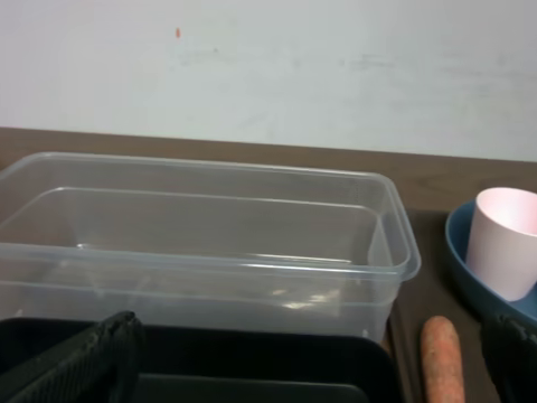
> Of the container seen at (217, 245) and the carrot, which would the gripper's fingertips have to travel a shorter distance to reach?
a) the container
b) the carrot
b
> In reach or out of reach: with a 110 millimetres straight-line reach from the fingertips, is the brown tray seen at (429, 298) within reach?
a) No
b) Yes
a
